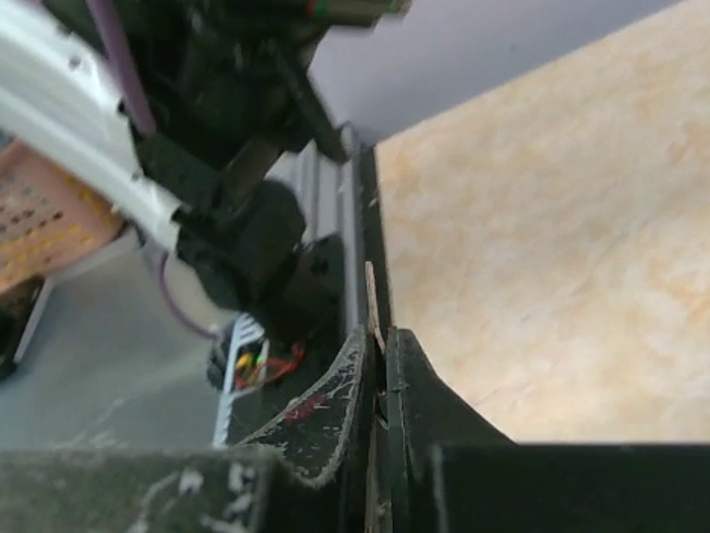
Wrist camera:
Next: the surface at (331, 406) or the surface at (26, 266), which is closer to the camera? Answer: the surface at (331, 406)
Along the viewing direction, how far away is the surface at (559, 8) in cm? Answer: 62.9 centimeters
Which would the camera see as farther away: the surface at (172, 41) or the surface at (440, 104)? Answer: the surface at (440, 104)
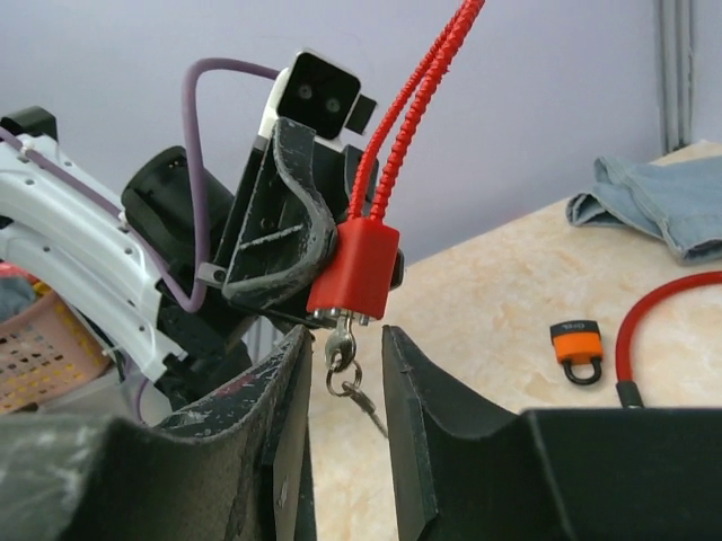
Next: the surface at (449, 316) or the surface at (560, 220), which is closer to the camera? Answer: the surface at (449, 316)
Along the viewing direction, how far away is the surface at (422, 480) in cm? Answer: 6.4 centimeters
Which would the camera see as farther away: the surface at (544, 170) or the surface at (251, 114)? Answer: the surface at (544, 170)
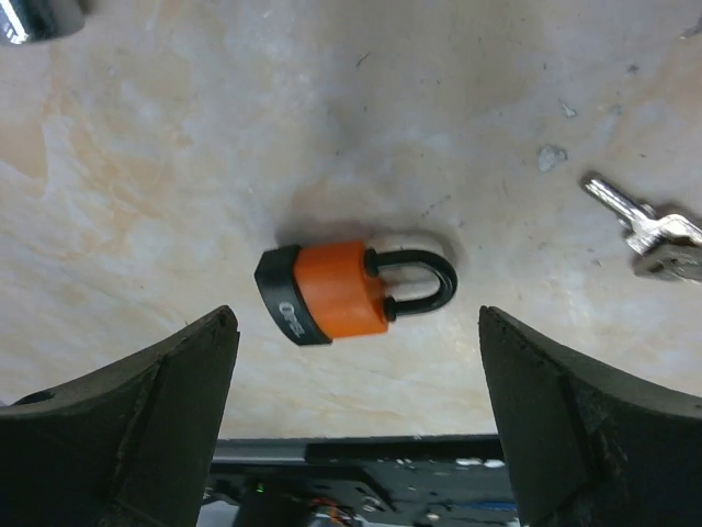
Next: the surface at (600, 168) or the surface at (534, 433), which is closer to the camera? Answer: the surface at (534, 433)
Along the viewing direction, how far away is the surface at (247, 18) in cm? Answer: 11.7 centimeters
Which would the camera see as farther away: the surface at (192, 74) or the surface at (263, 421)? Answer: the surface at (263, 421)
